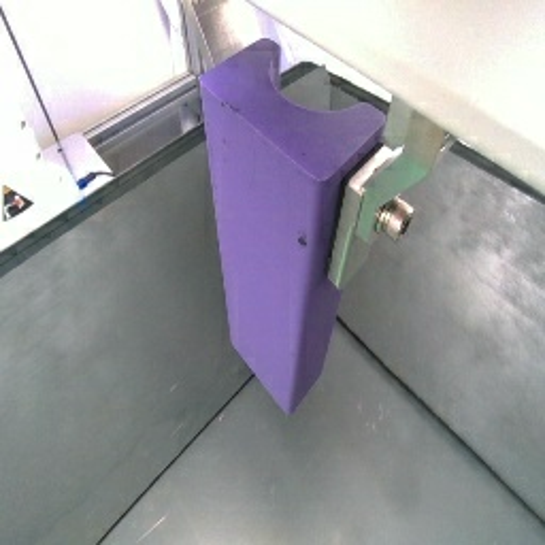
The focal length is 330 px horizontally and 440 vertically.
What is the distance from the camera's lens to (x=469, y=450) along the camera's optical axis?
36.0 centimetres

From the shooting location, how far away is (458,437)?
36.7 centimetres

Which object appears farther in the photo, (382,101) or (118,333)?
(382,101)

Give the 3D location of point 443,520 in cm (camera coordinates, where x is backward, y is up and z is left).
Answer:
(-32.9, -18.4, -17.7)

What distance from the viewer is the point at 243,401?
396 millimetres

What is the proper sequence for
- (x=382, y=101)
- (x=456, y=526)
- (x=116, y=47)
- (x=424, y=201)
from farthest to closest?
(x=116, y=47) → (x=382, y=101) → (x=424, y=201) → (x=456, y=526)

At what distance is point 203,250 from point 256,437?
16.9cm

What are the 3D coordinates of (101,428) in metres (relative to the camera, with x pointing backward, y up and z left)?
(-0.323, -0.113, 0.161)

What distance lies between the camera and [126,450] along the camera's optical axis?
0.334 m

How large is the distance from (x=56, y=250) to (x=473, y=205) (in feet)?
1.402

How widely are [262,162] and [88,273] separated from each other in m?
0.258

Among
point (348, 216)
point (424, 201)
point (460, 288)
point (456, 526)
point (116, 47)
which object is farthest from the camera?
point (116, 47)

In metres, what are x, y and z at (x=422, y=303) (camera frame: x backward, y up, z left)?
(-0.385, -0.025, -0.181)

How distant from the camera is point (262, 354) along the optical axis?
0.218 m

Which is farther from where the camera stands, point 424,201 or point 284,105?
point 424,201

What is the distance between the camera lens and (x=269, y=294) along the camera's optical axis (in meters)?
0.174

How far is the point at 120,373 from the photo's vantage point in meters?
0.332

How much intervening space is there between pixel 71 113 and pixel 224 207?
76.0 centimetres

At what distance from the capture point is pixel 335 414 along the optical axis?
385mm

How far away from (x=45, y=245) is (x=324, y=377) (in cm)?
31.5

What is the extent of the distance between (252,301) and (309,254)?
0.217 ft

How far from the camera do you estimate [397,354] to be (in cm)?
39.7

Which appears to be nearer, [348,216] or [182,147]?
[348,216]
